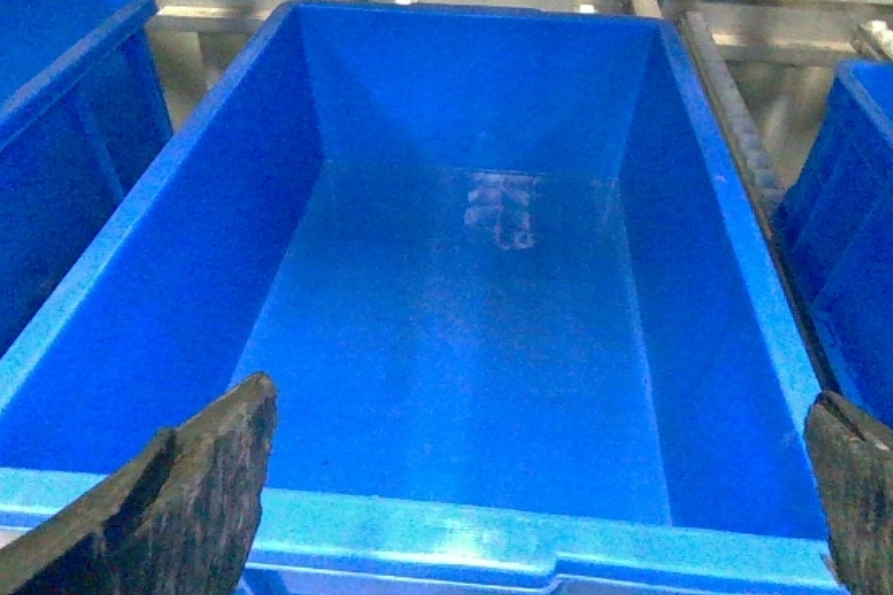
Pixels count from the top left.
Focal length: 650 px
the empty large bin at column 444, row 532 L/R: Left.
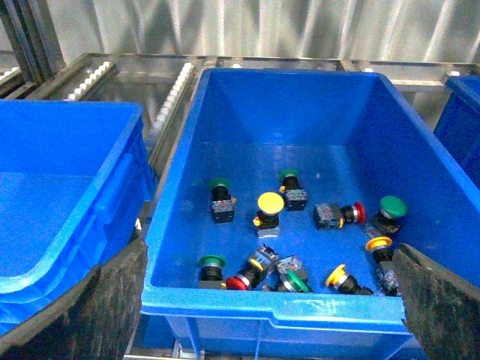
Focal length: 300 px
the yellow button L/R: Right.
